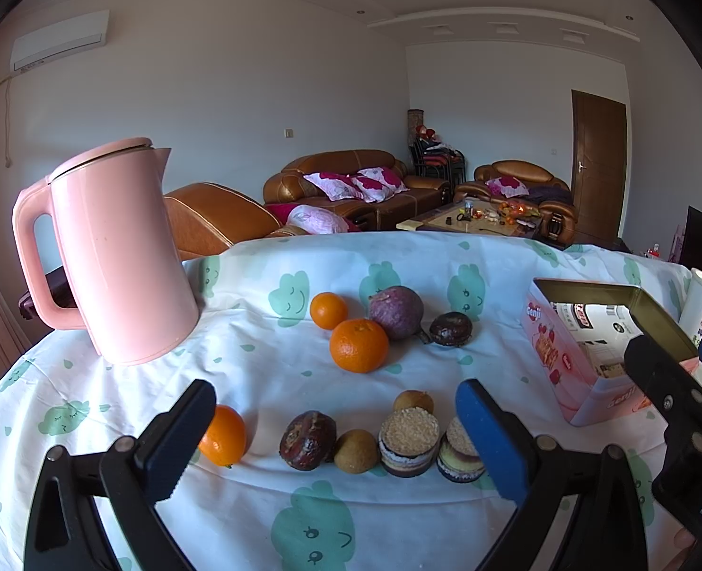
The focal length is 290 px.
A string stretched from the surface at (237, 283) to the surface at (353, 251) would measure 137 mm.
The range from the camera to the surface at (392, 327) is 235 mm.
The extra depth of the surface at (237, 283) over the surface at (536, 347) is 86 mm.
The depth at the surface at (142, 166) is 196 mm.
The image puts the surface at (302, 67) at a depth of 2370 mm.
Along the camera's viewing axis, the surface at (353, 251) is 305 mm out.
